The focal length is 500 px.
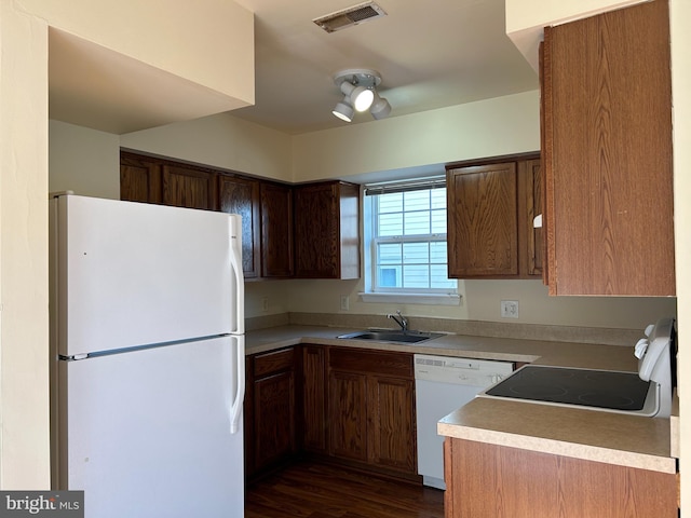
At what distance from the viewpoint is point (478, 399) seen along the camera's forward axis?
1.85 metres

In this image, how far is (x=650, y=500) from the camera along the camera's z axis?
53.3 inches

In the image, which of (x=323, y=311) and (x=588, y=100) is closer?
(x=588, y=100)

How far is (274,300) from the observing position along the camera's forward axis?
4.17m

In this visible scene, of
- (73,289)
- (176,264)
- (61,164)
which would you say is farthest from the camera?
(61,164)

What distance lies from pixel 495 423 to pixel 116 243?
1377 millimetres

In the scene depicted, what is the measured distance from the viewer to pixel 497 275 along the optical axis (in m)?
3.12

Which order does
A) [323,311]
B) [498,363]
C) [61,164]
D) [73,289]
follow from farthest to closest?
[323,311] → [498,363] → [61,164] → [73,289]

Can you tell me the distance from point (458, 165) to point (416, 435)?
5.72ft

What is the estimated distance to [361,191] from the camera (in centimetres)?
402

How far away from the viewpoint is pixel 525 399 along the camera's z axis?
1811 mm

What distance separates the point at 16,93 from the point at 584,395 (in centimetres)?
207

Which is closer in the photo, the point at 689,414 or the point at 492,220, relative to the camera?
the point at 689,414

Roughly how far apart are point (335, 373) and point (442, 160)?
5.27 ft

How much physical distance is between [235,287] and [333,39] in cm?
118

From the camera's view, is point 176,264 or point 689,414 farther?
point 176,264

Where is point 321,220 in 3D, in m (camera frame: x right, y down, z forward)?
(-0.19, -0.30, 3.82)

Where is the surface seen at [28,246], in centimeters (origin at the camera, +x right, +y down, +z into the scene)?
(-84, -3, 131)

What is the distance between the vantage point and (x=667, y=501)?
52.6 inches

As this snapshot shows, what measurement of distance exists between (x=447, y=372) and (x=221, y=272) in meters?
1.55

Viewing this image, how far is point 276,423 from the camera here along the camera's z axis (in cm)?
331

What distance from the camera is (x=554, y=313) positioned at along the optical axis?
318 cm

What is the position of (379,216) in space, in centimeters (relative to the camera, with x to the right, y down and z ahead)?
(28, -35, 403)
